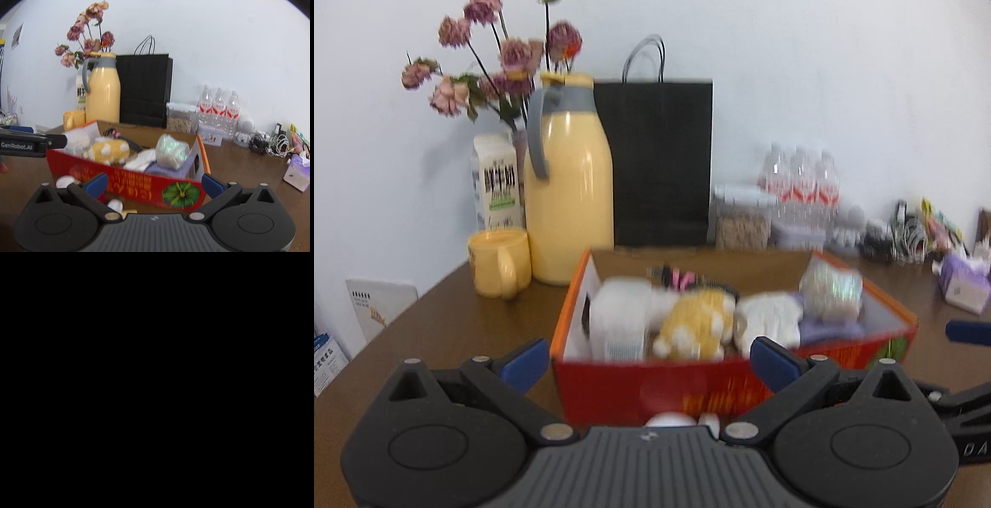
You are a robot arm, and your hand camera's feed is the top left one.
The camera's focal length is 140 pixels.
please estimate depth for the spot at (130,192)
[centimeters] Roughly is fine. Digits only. 23
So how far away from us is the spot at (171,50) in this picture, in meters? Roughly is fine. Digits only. 0.57
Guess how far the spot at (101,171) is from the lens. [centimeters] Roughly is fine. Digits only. 22
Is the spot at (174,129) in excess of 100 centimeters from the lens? No.
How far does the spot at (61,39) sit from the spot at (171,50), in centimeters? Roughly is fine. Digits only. 82
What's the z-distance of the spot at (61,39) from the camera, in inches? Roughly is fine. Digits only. 27
